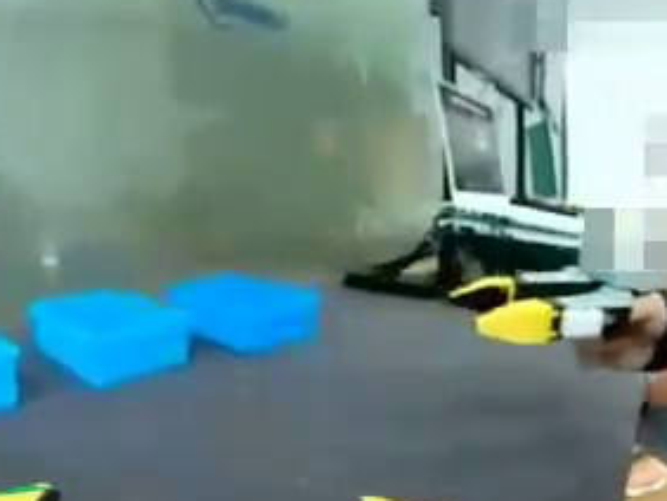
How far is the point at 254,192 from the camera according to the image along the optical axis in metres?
0.93

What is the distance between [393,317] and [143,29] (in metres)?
0.59

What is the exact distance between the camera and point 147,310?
0.52 meters

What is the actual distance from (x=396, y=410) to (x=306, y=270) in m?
0.67

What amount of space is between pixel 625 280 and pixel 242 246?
708mm

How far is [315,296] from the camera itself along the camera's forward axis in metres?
0.60

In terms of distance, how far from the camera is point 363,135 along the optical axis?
1.20 metres

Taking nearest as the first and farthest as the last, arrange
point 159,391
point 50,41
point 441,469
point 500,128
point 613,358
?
1. point 441,469
2. point 613,358
3. point 159,391
4. point 50,41
5. point 500,128

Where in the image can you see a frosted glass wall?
(79,46)

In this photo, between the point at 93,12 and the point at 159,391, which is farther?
the point at 93,12

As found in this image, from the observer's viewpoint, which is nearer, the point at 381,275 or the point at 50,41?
the point at 50,41

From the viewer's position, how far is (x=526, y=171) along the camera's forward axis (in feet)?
5.17

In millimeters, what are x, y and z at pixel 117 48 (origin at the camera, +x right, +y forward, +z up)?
(-312, 672, 317)

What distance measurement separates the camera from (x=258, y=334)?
1.774 feet

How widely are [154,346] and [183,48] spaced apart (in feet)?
1.78

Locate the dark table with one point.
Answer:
(197, 452)

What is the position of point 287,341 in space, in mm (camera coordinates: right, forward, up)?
(-53, 577, -105)

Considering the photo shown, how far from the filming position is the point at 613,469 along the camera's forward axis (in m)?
0.32

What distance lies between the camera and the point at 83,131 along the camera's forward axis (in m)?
0.65
